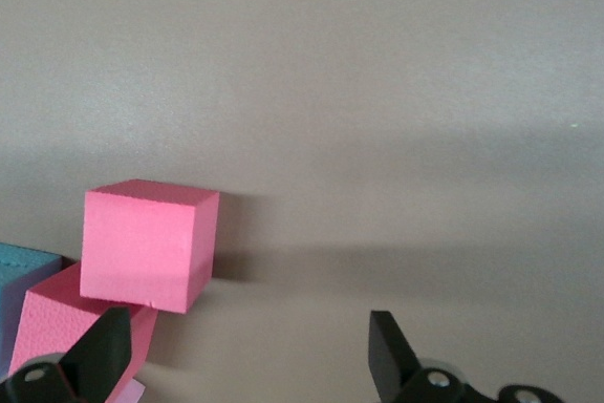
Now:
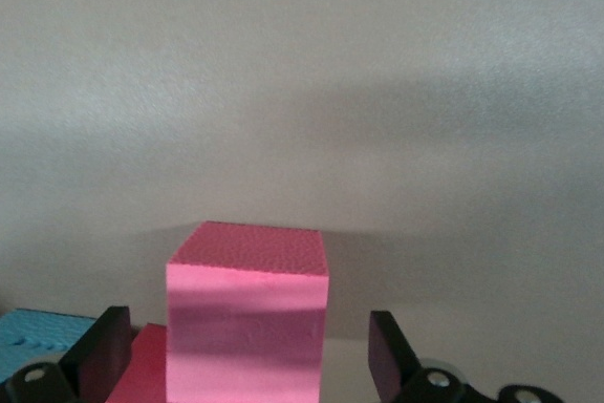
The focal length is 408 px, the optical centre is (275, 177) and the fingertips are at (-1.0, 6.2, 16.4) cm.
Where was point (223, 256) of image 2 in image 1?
[129, 192]
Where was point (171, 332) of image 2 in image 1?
[86, 241]
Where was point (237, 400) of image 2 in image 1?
[129, 296]
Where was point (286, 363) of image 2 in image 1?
[165, 269]
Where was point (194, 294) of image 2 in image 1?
[103, 214]
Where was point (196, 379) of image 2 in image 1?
[101, 278]
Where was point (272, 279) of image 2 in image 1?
[157, 206]
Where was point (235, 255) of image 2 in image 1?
[140, 193]
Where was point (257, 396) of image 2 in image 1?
[143, 293]
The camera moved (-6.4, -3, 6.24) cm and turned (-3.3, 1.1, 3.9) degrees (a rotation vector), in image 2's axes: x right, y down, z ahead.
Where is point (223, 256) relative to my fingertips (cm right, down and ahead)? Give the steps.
Same point in image 1: (129, 192)
Lens distortion: small
Without the rotation = (129, 192) rotated by (3.3, -1.1, -3.9) degrees = (121, 179)
Parallax in x = 121 − 223 = -102 px
Pixels from centre = 121 − 275 = -154 px
Depth = (focal length × move right − pixels from centre × move ahead) / parallax = (408 × (-6.4) − (-154) × 6.24) / (-102) = (-2611.2 − (-960.96)) / (-102) = -1650.24 / (-102) = 16.2 cm
Right of the camera = (x − centre x) × depth / focal length = (223 − 275) × 16.2 / 408 = -2.1 cm
Down from the camera = (y − centre y) × depth / focal length = (256 − 177) × 16.2 / 408 = 3.1 cm
From the fingertips = (right, down, depth) − fingertips = (-2.1, 3.1, 16.2) − (-1.0, 6.2, 16.4) = (-1.1, -3.1, -0.2) cm
If I closed now, would that point be between the fingertips? no
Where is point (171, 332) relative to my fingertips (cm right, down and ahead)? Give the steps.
Same point in image 1: (86, 241)
Lens distortion: small
Without the rotation = (86, 241) rotated by (3.3, -1.1, -3.9) degrees = (82, 231)
Parallax in y = 231 − 332 = -101 px
Pixels from centre = 231 − 177 = 54 px
Depth = (focal length × move down − pixels from centre × move ahead) / parallax = (408 × (-3) − 54 × 6.24) / (-101) = (-1224 − 336.96) / (-101) = -1560.96 / (-101) = 15.5 cm
Right of the camera = (x − centre x) × depth / focal length = (171 − 275) × 15.5 / 408 = -4.0 cm
Down from the camera = (y − centre y) × depth / focal length = (332 − 177) × 15.5 / 408 = 5.9 cm
From the fingertips = (right, down, depth) − fingertips = (-4.0, 5.9, 15.5) − (-1.0, 6.2, 16.4) = (-3.0, -0.3, -0.9) cm
If I closed now, would that point be between the fingertips? maybe
